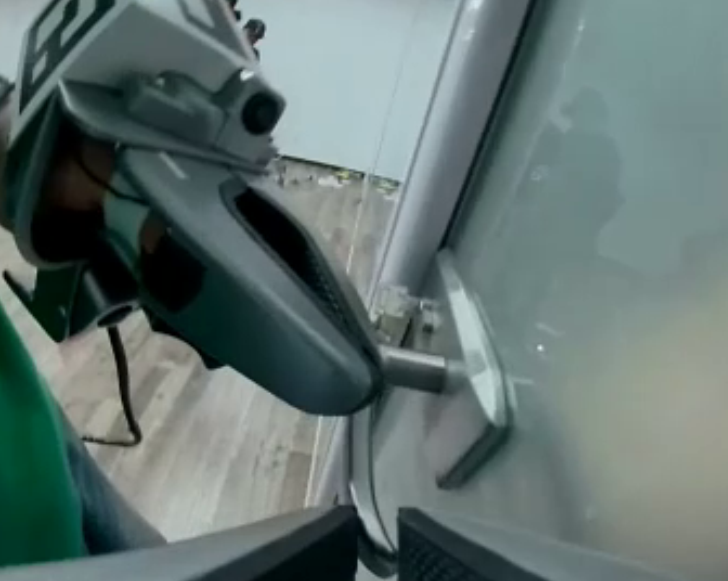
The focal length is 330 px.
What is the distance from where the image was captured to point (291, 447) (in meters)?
1.125

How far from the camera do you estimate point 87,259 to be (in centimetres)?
10.3

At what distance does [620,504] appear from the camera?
6.6cm

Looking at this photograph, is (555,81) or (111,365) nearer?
(555,81)

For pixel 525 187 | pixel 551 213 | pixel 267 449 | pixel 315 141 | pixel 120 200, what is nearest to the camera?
pixel 120 200

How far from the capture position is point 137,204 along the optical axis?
3.43 inches

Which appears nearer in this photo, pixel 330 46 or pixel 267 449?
pixel 267 449

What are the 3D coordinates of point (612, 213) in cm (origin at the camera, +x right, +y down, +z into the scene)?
(9.0, -3.1, 10.3)

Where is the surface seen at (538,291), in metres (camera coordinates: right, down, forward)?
(0.079, -0.001, 0.139)

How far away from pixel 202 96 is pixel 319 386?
0.114 meters

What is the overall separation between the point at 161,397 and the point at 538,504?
4.796ft

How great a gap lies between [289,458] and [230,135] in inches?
47.19

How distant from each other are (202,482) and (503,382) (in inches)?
47.22

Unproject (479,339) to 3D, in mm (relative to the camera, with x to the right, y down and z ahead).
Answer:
(63, 26, 170)

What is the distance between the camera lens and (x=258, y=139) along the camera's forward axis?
135 millimetres

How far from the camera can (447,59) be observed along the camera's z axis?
217 millimetres

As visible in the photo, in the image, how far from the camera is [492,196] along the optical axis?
0.205m

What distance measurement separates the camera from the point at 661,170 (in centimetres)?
8.3

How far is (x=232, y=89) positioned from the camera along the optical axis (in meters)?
0.117

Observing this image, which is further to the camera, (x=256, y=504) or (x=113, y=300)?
(x=256, y=504)

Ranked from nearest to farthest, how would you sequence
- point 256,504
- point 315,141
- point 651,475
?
point 651,475 < point 256,504 < point 315,141

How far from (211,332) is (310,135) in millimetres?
4666

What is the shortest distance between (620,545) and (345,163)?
4.746 metres
